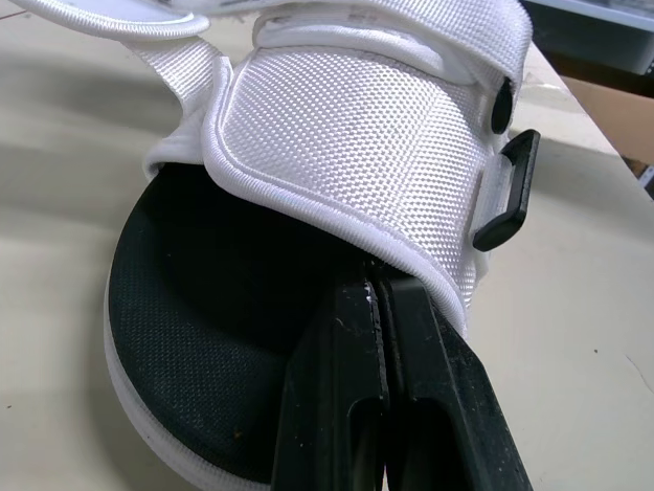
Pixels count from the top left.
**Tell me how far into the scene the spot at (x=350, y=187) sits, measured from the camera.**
79 mm

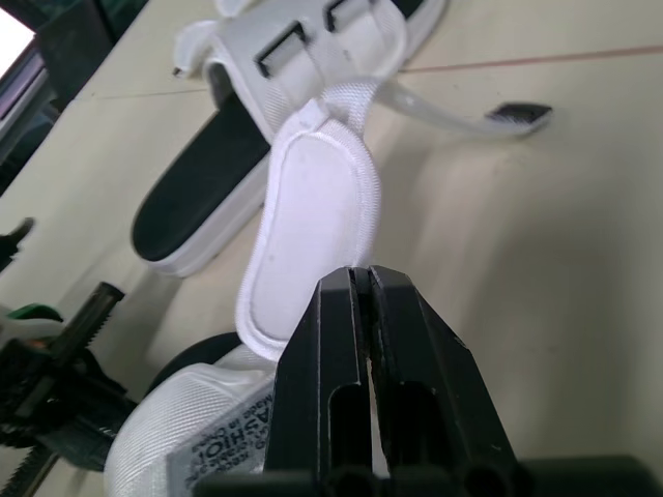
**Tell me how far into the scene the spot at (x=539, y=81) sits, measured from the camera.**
175 mm

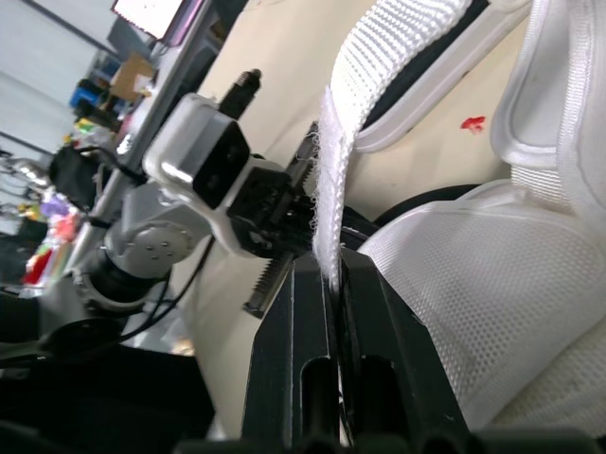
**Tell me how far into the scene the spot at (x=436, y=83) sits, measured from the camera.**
221 mm

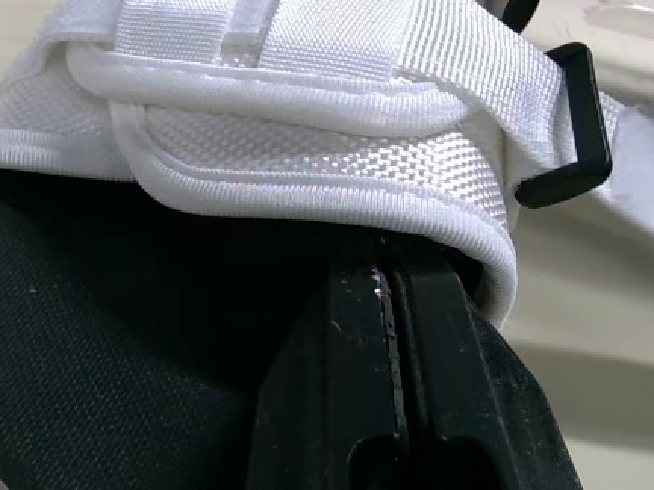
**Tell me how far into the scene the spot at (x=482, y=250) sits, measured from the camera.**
82 mm

